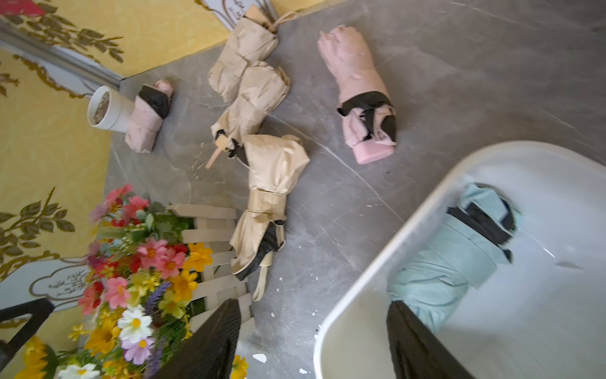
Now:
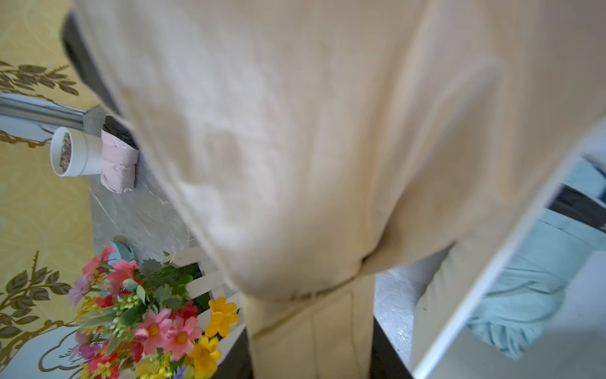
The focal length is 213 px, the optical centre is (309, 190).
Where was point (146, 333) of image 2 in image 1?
[145, 252]
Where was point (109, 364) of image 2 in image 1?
[113, 268]
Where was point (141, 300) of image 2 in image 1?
[147, 227]
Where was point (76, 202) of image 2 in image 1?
[97, 154]
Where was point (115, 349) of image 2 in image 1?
[118, 260]
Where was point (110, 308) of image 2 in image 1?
[122, 228]
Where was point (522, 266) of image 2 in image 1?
[438, 262]
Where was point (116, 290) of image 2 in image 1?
[127, 218]
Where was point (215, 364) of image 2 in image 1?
[191, 293]
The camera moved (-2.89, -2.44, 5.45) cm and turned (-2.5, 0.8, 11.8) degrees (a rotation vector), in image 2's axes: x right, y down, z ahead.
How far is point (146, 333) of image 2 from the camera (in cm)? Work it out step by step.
In image 1: (145, 252)
Lens distortion: small, but non-square pixels can throw off triangulation
Depth: about 18.0 cm
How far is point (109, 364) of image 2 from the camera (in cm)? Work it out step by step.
In image 1: (113, 268)
Lens distortion: small, but non-square pixels can throw off triangulation
Depth: about 18.1 cm
